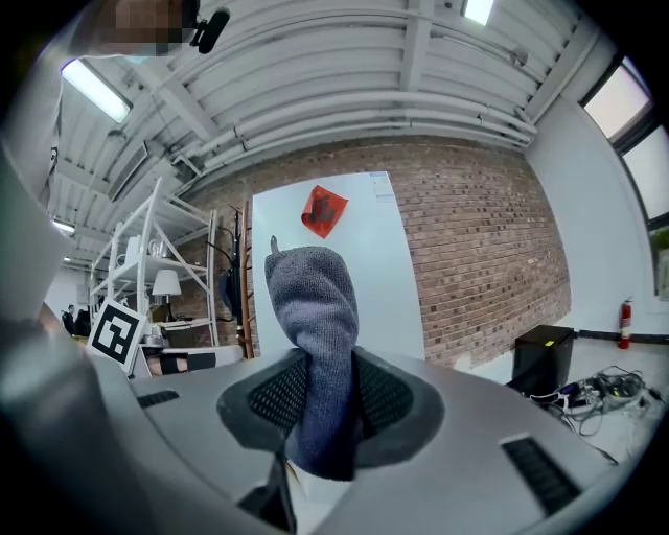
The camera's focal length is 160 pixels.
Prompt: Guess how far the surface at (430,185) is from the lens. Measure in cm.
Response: about 111.2 cm

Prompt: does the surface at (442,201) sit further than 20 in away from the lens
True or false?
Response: true

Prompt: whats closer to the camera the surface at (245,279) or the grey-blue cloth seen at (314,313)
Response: the grey-blue cloth seen at (314,313)

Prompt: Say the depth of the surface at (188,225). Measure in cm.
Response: about 109.1 cm

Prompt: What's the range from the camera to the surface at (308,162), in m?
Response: about 1.269 m

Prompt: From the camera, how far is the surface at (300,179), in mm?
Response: about 1248 mm

